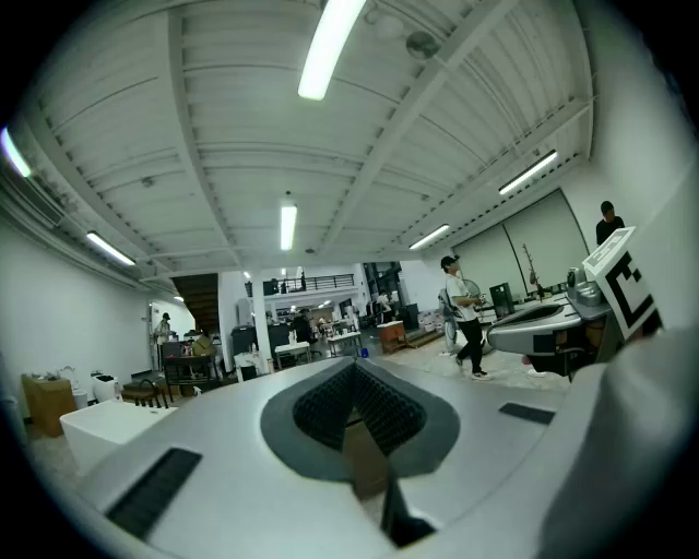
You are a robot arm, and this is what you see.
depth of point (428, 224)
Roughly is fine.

3.5 m

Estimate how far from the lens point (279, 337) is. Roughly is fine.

3.5 m

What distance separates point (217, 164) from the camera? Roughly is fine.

1.2 m

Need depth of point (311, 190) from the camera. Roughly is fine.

2.0 m

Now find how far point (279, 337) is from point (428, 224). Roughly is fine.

4.4 m

